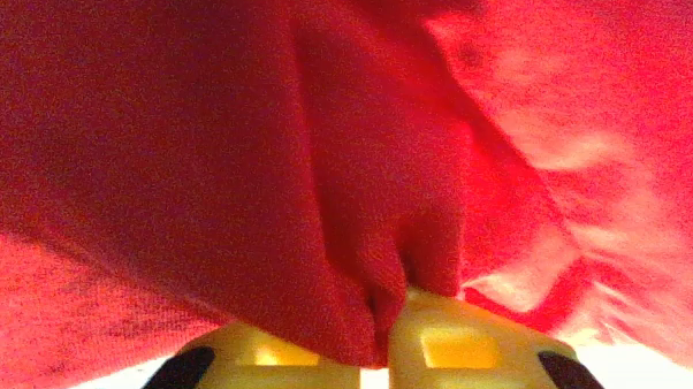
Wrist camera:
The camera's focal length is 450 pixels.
the red cloth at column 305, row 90 offset from fingertips - 1.3cm to the left / 4.2cm up / 1.3cm forward
